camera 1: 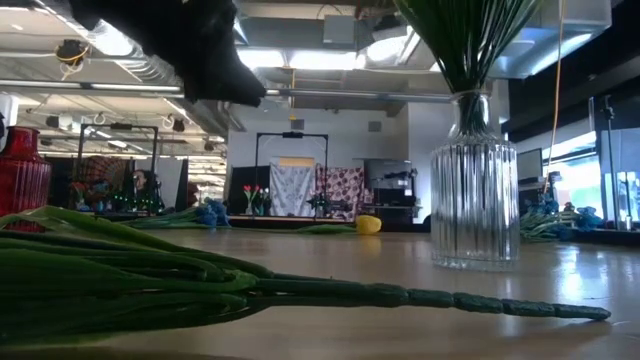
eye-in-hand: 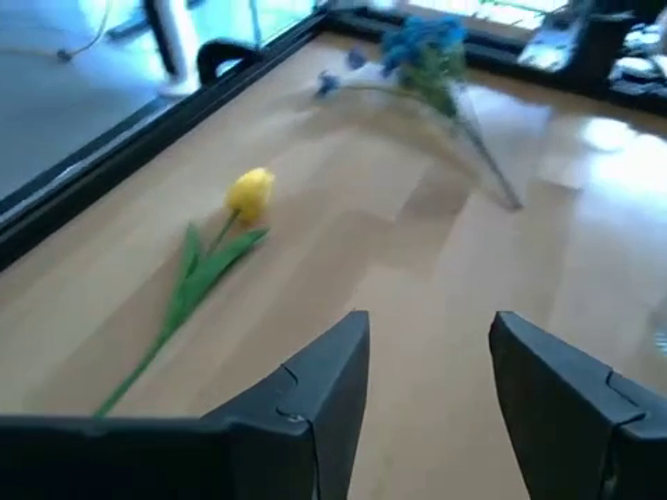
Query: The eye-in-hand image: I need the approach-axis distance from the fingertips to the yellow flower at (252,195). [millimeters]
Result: It's 257 mm.
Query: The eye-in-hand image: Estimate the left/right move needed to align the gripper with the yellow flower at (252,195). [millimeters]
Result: I'd say 115 mm left.
